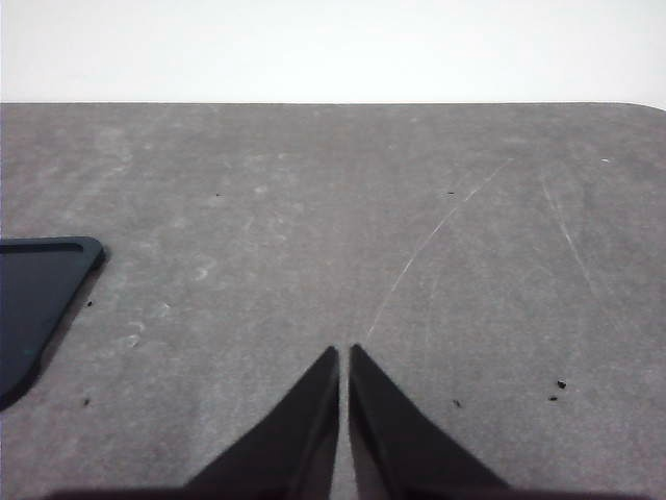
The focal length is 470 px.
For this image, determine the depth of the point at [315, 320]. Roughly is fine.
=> 30 centimeters, roughly.
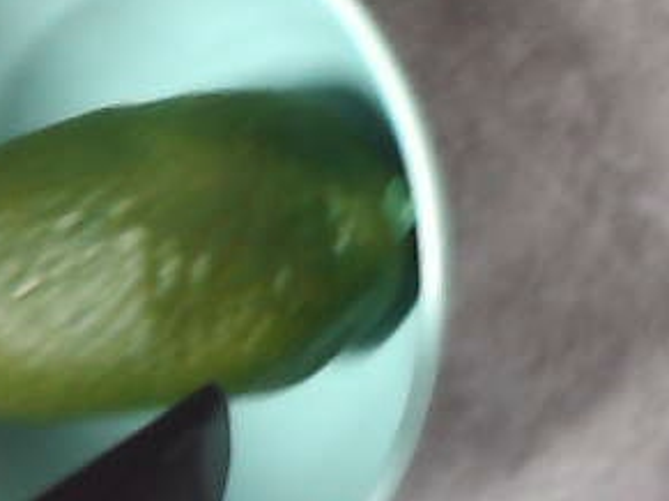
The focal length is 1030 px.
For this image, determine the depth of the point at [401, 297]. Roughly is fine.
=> 17 centimeters, roughly.
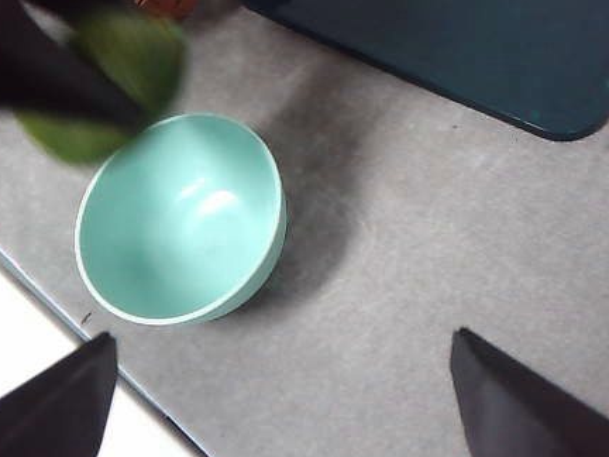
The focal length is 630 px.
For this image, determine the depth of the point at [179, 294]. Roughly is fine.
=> 36 centimeters, roughly.
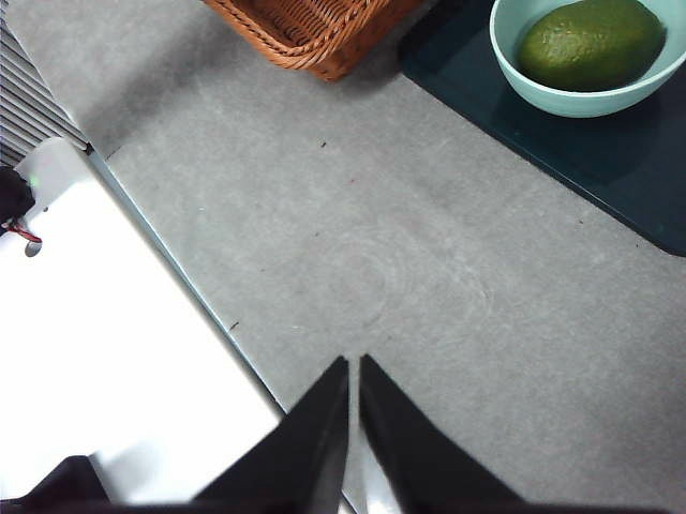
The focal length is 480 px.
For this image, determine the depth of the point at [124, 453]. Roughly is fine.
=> 35 centimeters, roughly.
